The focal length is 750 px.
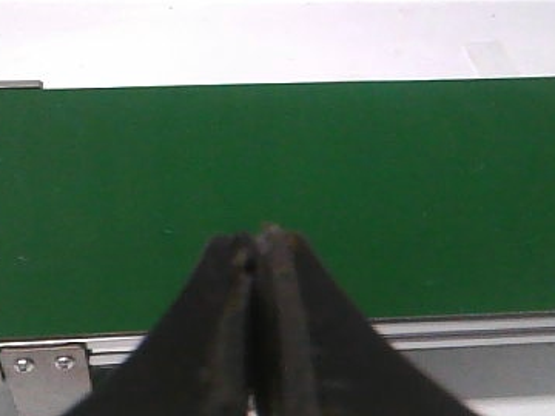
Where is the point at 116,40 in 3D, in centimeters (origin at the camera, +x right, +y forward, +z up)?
(-11.6, 53.2, 12.0)

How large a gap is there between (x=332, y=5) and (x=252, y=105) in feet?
0.701

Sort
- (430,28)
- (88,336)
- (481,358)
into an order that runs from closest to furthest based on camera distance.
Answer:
(88,336) < (481,358) < (430,28)

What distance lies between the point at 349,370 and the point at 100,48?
483 millimetres

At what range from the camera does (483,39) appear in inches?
22.03

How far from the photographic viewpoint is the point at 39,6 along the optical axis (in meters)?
0.551

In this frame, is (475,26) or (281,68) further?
(475,26)

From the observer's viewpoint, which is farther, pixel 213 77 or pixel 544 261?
pixel 213 77

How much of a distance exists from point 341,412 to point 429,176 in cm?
31.2

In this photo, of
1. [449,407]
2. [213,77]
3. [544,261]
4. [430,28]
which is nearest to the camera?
[449,407]

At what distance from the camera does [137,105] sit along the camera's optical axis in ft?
1.291

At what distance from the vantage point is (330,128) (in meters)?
0.391

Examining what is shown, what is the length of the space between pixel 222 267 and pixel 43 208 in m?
0.263

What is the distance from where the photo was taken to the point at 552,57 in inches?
21.68

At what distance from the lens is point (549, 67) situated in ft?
1.780

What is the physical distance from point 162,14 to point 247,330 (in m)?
0.496

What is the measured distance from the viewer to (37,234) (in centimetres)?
33.7

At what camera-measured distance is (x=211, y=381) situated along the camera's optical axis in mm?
77

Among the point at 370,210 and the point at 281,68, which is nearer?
the point at 370,210

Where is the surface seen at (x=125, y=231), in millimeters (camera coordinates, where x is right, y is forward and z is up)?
(-68, 341, -11)

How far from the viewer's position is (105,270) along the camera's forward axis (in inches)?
12.89

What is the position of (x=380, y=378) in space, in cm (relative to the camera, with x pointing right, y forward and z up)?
(1.0, 7.8, -1.6)
